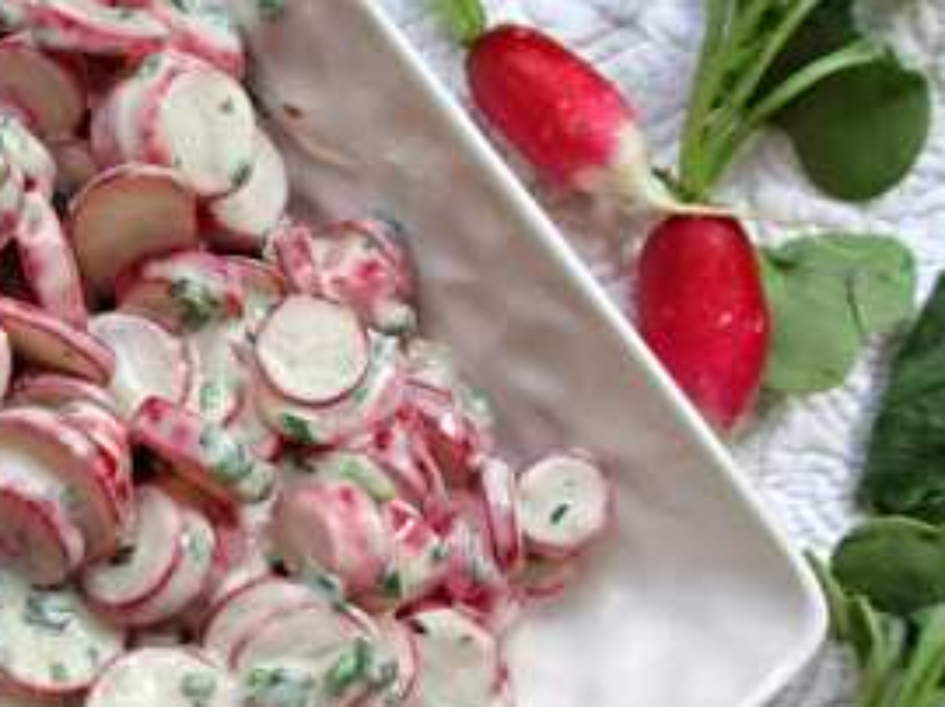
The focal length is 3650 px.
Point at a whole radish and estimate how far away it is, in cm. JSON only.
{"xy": [705, 313], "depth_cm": 66.9}
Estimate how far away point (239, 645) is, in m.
0.615
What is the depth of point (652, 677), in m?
0.644
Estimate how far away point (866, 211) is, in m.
0.701
